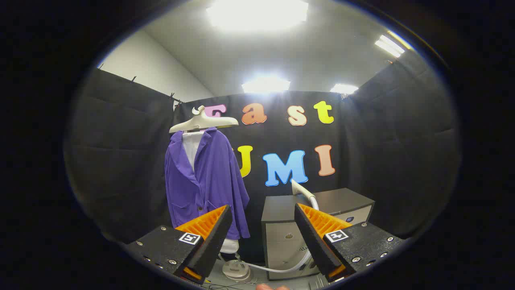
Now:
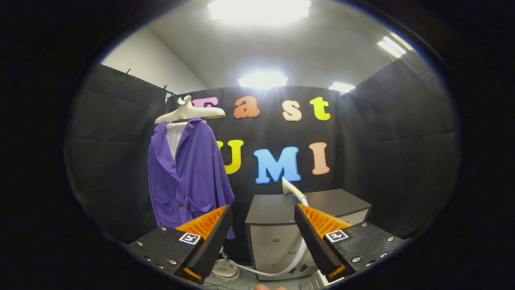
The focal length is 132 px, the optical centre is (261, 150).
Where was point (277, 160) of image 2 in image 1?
[285, 163]
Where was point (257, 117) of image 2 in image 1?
[264, 123]
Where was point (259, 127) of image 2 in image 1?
[266, 133]
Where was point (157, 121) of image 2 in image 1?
[171, 130]
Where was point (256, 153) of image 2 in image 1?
[265, 157]
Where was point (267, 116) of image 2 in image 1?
[274, 122]
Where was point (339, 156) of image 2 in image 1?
[344, 157]
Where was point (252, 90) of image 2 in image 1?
[258, 96]
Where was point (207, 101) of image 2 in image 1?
[215, 108]
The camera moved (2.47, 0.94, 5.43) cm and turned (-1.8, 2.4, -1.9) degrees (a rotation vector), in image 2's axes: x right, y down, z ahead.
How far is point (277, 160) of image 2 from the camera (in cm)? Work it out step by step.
Match in image 1: (285, 163)
Lens distortion: small
Corrected for the turn = (285, 163) rotated by (1.8, -2.4, 1.9) degrees = (279, 159)
Parallax in x = 279 - 277 = 2 px, too small to triangulate
Depth ≈ 100.1 cm
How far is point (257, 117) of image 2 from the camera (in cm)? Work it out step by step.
Match in image 1: (264, 123)
Lens distortion: too large to triangulate
Depth ≈ 105.9 cm
